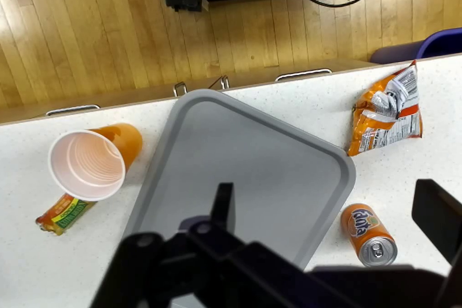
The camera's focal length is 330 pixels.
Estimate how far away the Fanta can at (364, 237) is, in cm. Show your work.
Actual size ≈ 5.3 cm
Edges: (353, 246), (383, 225)
Size in the image = √((383 − 353)² + (246 − 225)²) = 37 px
Depth = focal length × actual size / size in the image = 330 × 5.3 / 37 = 47.3 cm
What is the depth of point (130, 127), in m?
0.499
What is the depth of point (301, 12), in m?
1.258
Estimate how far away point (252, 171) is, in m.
0.534
